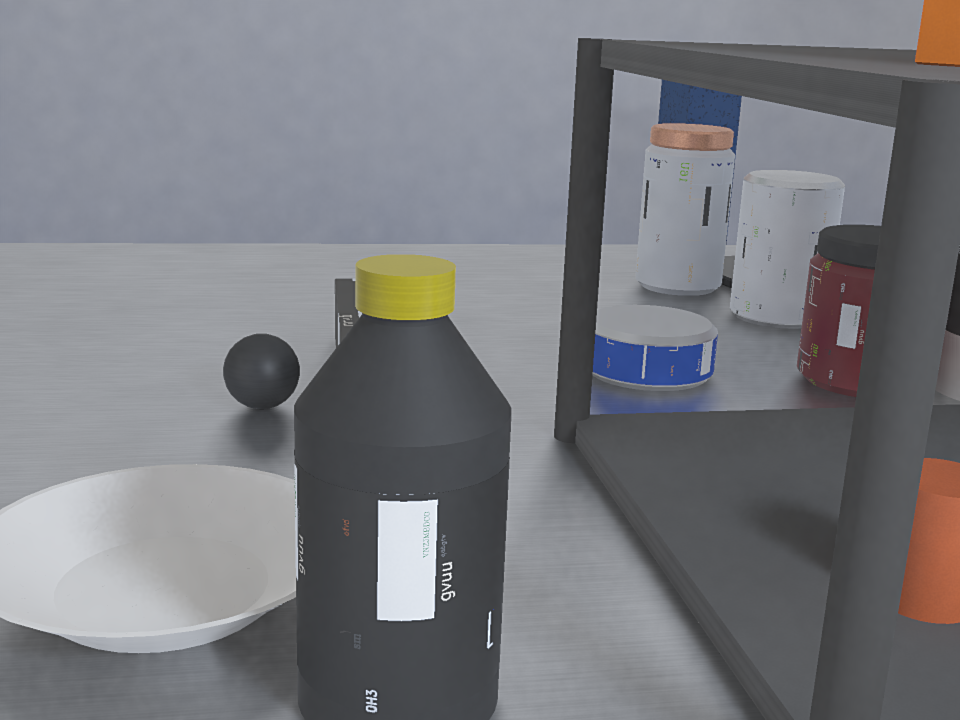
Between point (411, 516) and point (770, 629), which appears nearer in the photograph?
point (411, 516)

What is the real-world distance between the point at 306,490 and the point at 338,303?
38.0 centimetres

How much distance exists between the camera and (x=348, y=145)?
3540mm

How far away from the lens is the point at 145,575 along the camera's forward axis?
0.443 meters

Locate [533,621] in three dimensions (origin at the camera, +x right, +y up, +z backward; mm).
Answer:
(20, -100, -429)

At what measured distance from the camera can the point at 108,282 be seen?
2.969 feet

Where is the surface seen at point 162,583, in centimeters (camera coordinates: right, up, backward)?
(-12.4, -8.7, -43.8)

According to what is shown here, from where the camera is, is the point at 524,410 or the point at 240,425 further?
the point at 524,410

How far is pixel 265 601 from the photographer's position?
16.57 inches

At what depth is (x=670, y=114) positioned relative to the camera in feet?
8.862

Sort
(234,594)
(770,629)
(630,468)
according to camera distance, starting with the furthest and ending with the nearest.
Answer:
(630,468) > (234,594) > (770,629)

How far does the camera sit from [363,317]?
13.29 inches

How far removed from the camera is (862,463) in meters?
0.293

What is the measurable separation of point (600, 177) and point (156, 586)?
289 mm

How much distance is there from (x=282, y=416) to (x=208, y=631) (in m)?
0.254

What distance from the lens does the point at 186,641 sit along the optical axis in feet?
1.285

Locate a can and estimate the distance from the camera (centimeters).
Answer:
[780,242], 82.6 centimeters

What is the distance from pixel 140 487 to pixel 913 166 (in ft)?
1.143
